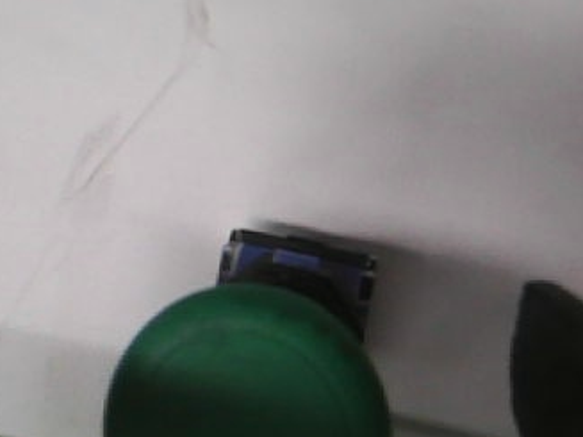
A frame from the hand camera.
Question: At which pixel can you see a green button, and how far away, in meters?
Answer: (248, 420), 0.119 m

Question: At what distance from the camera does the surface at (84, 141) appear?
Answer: The surface at (84, 141) is at a depth of 0.197 m.

